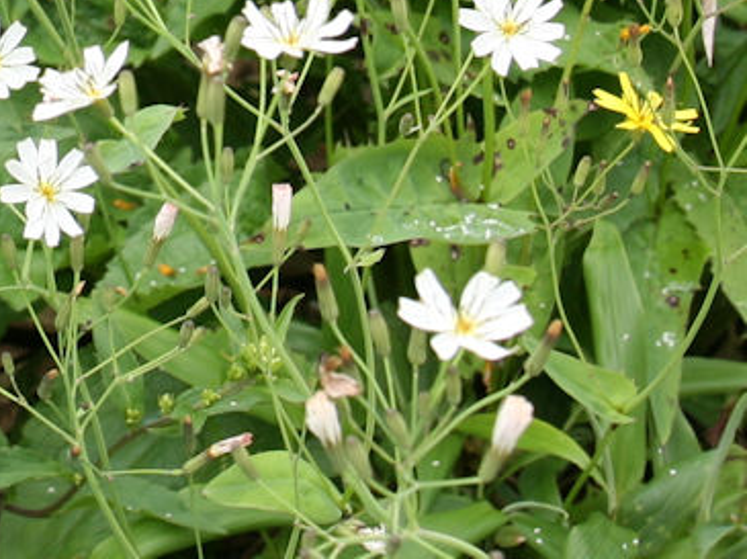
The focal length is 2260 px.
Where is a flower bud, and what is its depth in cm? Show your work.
Pixel: (543, 349)
Opposite edges: (529, 375), (559, 322)
Span in the image = √((559 − 529)² + (375 − 322)²) = 61 px
True span ≈ 1.0 cm
Distance = focal length × true span / span in the image = 2260 × 1.0 / 61 = 37.0 cm
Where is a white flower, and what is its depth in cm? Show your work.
Pixel: (471, 318)
Opposite edges: (400, 310), (531, 320)
Span in the image = √((531 − 400)² + (320 − 310)²) = 131 px
True span ≈ 2.2 cm
Distance = focal length × true span / span in the image = 2260 × 2.2 / 131 = 38.0 cm
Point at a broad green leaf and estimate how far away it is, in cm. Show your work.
Pixel: (402, 209)
Opposite edges: (295, 195), (531, 216)
Span in the image = √((531 − 295)² + (216 − 195)²) = 237 px
True span ≈ 5.2 cm
Distance = focal length × true span / span in the image = 2260 × 5.2 / 237 = 49.6 cm
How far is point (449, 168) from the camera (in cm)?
51.4
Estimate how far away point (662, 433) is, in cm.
48.8
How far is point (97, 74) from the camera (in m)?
0.407
